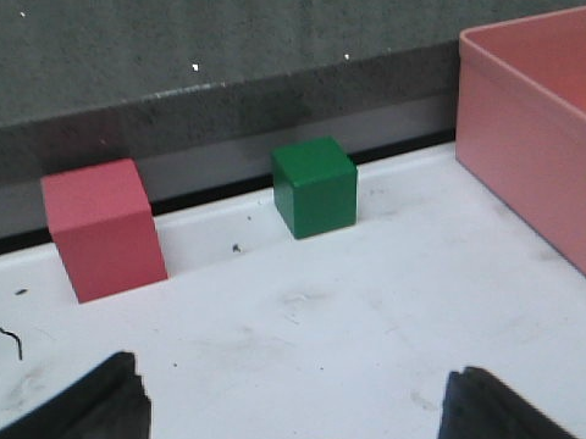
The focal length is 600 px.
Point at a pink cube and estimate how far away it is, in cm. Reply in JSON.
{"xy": [99, 212], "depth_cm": 36.5}
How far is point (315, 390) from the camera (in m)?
0.34
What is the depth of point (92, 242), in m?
0.36
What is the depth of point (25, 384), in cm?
34.6
